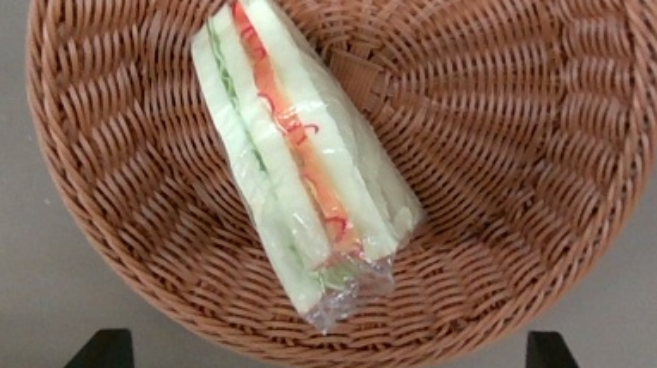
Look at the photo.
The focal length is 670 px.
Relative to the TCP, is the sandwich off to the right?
No.
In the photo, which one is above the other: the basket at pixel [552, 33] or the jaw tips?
The basket at pixel [552, 33].
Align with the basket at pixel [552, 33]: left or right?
Right.
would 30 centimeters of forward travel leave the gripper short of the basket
No.
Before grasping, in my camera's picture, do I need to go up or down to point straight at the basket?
Up.
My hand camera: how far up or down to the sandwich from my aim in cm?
2.7 centimeters up.
